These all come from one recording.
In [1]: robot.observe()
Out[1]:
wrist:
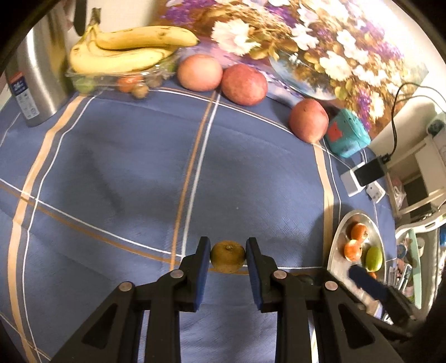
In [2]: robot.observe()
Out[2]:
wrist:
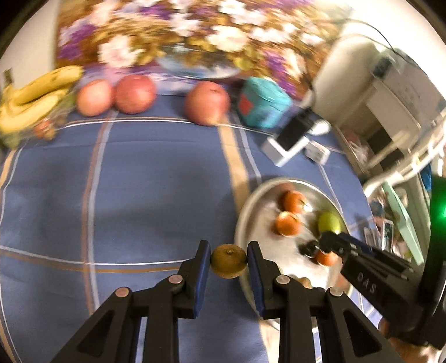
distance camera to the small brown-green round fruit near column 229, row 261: 11.0 cm
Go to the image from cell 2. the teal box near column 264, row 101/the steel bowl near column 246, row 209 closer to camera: the steel bowl
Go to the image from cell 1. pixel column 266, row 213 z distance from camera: 20.2 cm
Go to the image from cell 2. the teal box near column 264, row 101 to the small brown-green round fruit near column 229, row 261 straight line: 28.0 cm
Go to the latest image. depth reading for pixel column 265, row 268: 8.5 cm
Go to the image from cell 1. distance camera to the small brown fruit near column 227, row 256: 11.3 cm
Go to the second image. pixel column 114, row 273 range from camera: 15.0 cm
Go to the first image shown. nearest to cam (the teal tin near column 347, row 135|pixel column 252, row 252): pixel column 252, row 252
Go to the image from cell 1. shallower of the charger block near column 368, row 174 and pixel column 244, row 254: pixel column 244, row 254
